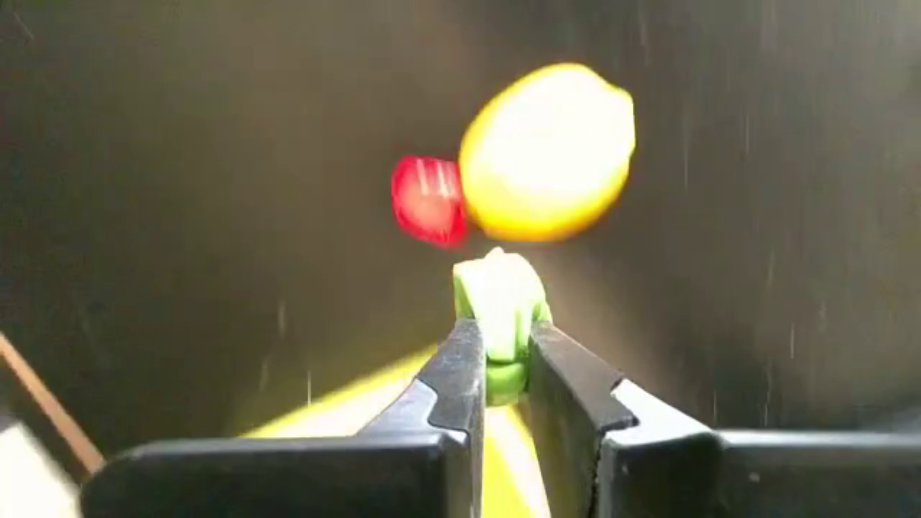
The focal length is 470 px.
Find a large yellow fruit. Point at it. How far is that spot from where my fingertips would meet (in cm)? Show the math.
Where the fingertips would meet: pixel (514, 340), depth ≈ 10.9 cm
Large yellow fruit: pixel (549, 144), depth ≈ 16.8 cm
Forward = object depth - fingertip depth = 16.8 - 10.9 = 5.9 cm
Right of the fingertips ≈ 1.8 cm
Down from the fingertips ≈ -6.0 cm
Distance = √(forward² + right² + down²) = √(5.9² + 1.8² + (-6.0)²) = 8.6 cm
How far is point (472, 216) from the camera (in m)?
0.20
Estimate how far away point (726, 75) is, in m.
0.20
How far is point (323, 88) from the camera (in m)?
0.21
